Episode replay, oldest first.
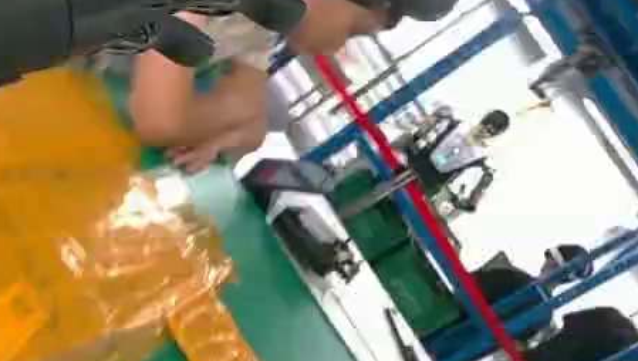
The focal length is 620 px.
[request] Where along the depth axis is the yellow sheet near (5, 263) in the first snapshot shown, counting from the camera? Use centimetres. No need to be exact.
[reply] 44 centimeters
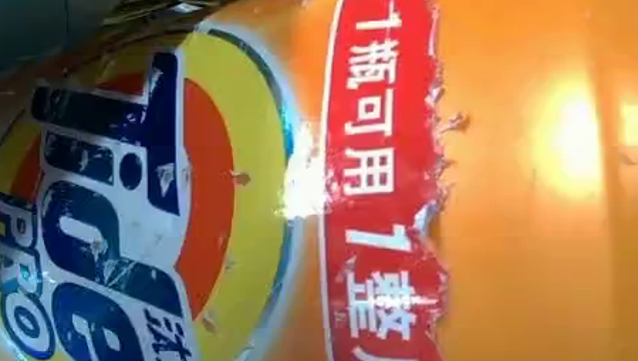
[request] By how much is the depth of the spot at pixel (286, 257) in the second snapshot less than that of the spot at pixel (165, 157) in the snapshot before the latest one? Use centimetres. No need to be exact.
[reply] 81 centimeters
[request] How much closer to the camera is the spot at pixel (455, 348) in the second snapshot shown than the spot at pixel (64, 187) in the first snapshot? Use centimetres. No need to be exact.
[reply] 51 centimeters
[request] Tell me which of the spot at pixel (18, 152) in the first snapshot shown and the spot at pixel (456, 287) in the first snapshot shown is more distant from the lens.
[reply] the spot at pixel (456, 287) in the first snapshot shown
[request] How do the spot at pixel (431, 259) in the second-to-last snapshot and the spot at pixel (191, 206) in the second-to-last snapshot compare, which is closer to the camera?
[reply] the spot at pixel (191, 206) in the second-to-last snapshot
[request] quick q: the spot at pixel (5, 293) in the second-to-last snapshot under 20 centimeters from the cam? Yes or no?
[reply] no
